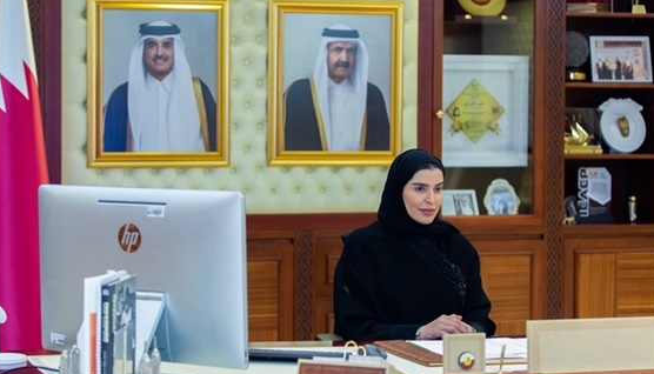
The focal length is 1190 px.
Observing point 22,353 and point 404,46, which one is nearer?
point 22,353

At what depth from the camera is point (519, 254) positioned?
508 centimetres

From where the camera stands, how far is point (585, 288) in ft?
16.9

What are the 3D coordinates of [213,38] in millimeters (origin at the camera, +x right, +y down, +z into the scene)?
(-452, -592, 4720)

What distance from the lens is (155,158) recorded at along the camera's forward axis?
184 inches

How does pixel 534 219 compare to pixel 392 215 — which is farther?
pixel 534 219

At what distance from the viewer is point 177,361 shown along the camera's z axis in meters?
2.58

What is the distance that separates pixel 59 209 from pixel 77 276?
0.15 metres

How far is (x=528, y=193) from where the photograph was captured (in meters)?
5.12

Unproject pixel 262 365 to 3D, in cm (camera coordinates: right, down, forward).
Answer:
(-15, 43, 286)

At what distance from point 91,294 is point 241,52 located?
2628mm

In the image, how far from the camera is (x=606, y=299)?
5.18 metres

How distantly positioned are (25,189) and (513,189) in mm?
2105

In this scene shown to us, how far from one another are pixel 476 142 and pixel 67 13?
179 cm

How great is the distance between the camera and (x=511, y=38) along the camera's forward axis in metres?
5.08

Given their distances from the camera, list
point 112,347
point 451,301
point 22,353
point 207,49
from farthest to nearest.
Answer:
point 207,49, point 451,301, point 22,353, point 112,347

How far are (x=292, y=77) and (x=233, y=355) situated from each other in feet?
8.00

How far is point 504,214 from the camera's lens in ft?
16.7

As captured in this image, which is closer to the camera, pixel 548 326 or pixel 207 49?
pixel 548 326

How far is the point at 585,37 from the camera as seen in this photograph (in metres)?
5.29

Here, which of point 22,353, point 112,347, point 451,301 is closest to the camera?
point 112,347

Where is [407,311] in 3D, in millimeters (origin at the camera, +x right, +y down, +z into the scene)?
(262, 404, 3867)

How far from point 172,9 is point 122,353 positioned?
8.58 ft
